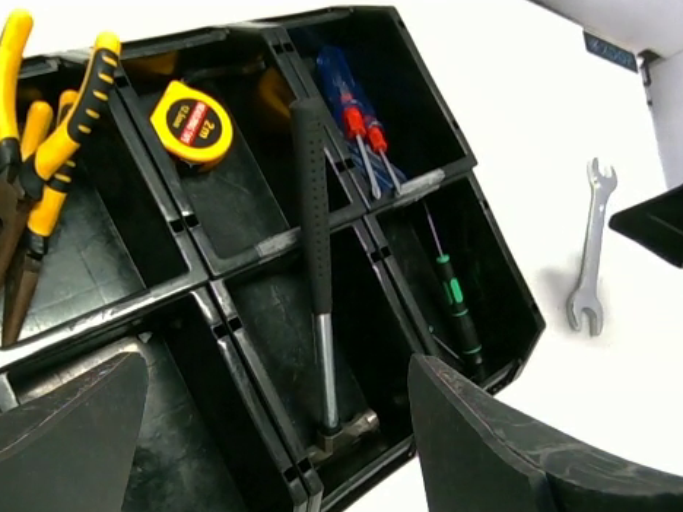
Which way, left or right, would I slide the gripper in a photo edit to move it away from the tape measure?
right
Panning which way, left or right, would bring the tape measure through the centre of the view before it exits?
left
